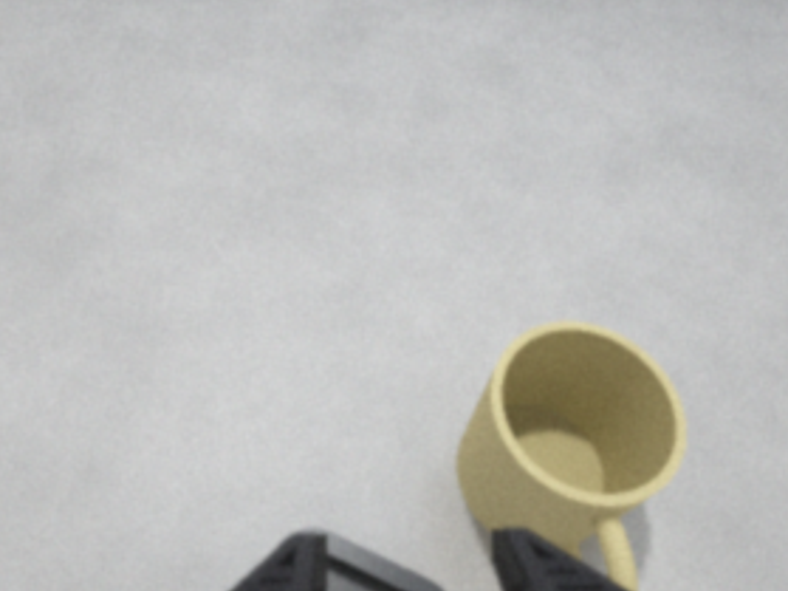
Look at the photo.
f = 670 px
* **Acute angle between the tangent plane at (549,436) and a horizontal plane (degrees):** 0
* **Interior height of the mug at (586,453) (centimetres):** 7
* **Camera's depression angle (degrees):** 56
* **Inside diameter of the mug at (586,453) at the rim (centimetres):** 7
